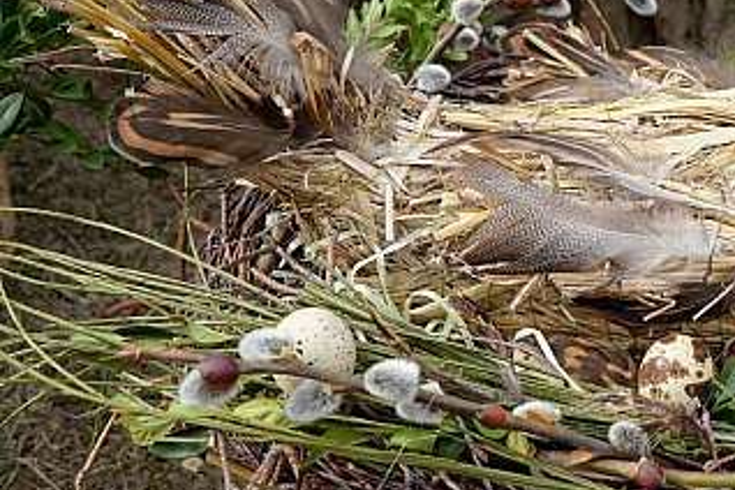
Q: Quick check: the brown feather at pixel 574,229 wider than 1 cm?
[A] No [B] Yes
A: B
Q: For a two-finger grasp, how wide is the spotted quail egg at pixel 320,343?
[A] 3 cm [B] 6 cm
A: A
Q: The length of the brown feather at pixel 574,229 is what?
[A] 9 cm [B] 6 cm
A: A
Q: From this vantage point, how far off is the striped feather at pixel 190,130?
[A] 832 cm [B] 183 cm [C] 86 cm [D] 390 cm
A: C
